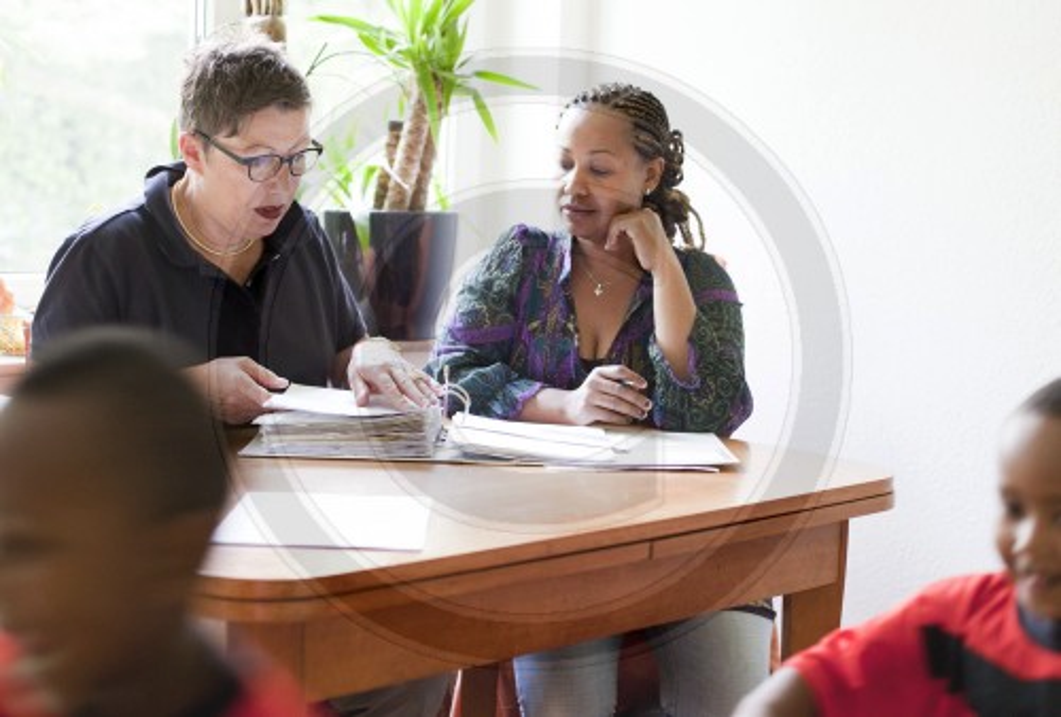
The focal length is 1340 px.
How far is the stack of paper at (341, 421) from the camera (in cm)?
176.5
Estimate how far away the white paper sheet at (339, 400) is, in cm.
181.9
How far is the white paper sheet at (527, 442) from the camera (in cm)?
184.0
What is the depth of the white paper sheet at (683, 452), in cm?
185.7
